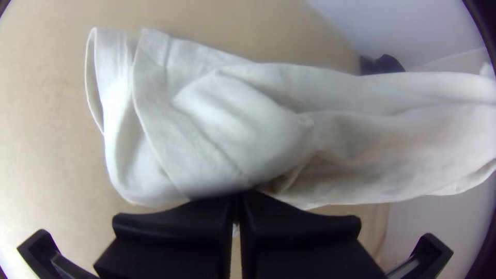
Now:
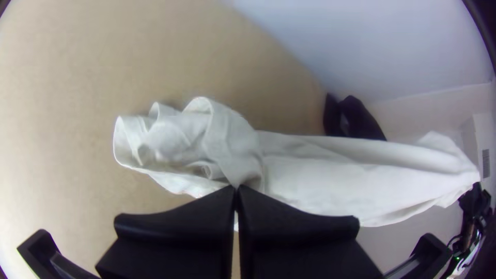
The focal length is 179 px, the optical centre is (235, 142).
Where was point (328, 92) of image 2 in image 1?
[362, 54]
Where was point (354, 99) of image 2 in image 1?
[391, 58]
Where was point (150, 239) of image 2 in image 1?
on the gripper
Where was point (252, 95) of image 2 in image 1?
[282, 36]
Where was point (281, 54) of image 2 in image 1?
[304, 6]
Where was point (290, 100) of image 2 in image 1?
[325, 51]
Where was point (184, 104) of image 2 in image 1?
[189, 35]
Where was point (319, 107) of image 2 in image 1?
[356, 66]
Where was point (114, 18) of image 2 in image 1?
out of view
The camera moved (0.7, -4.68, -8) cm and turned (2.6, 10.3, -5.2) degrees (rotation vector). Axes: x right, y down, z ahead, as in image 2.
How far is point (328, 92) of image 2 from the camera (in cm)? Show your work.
In image 1: (362, 54)
Lens distortion: too large to triangulate
Depth ~ 59.7 cm
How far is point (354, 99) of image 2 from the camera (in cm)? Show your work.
In image 1: (391, 58)
Lens distortion: too large to triangulate
Depth ~ 47.9 cm
